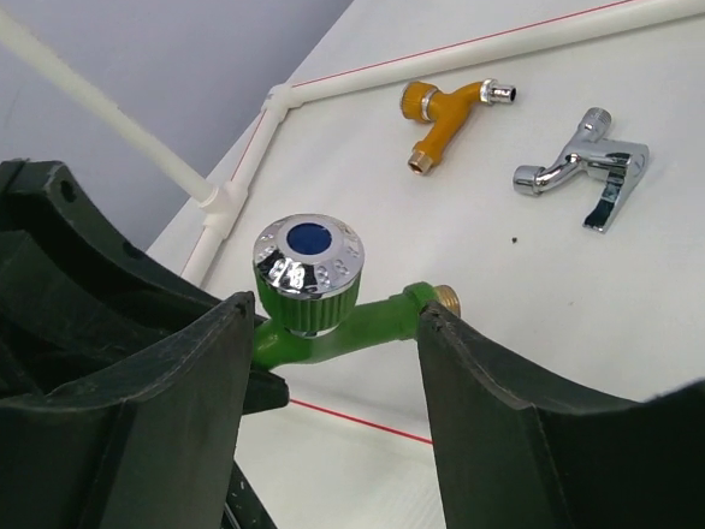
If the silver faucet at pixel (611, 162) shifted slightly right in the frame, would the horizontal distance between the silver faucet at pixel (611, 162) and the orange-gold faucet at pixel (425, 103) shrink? no
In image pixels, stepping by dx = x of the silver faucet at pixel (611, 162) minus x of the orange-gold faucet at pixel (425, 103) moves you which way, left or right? right
